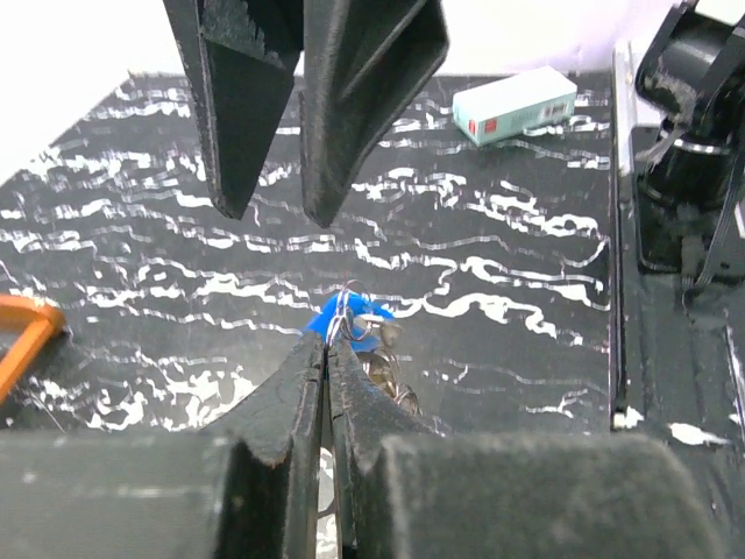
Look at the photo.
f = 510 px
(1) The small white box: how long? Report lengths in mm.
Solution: 125mm
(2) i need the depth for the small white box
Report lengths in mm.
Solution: 515mm
